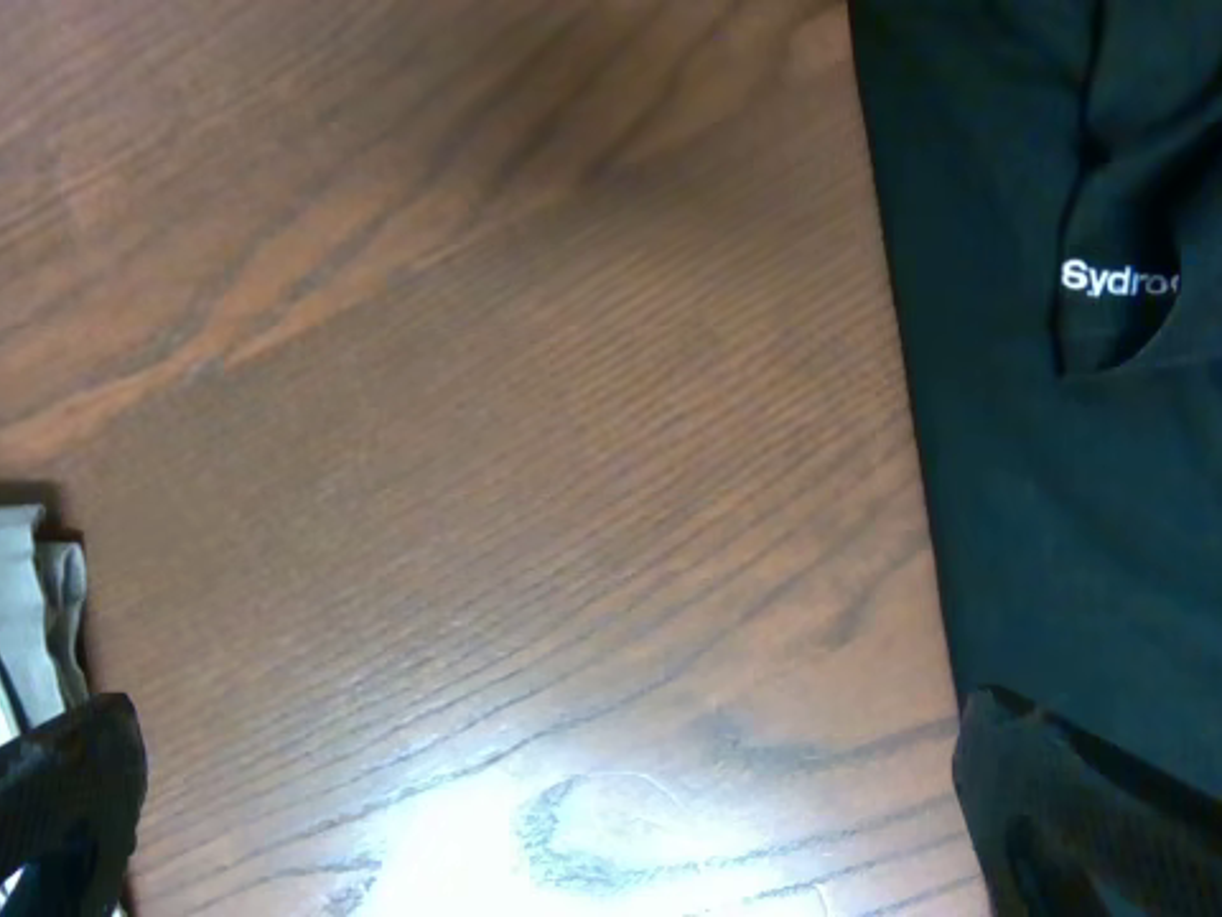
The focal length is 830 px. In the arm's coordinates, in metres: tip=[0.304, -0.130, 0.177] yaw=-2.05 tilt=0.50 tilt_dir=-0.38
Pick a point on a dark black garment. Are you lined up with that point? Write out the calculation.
Dark black garment: at (1118, 138)
Going straight down, the gripper lands at: (574, 597)
Gap right in the picture ≈ 0.173 m
Gap up in the picture ≈ 0.147 m
Picture right, in the arm's axes = (cos(yaw), sin(yaw)) = (cos(-2.05), sin(-2.05)) = (-0.461, -0.887)
Picture up, in the arm's axes = (-sin(yaw), cos(yaw)) = (0.887, -0.461)
Move = gap right × picture right + gap up × picture up = 0.173 × (-0.461, -0.887) + 0.147 × (0.887, -0.461) = (0.051, -0.221) m
New position = tip + move = (0.304, -0.130) + (0.051, -0.221) = (0.355, -0.351) m
Distance to move = √(0.051² + (-0.221)²) = 0.227 m
Lined up (within 0.02 m)? 0.227 ≥ 0.02, so no
